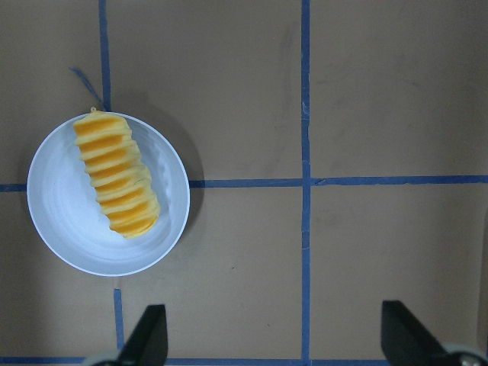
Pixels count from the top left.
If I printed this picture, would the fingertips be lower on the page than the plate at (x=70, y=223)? yes
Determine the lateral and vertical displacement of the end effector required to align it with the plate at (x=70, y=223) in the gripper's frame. left 237 millimeters, down 26 millimeters
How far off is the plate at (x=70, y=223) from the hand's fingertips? 377 millimeters
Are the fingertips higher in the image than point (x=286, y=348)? yes
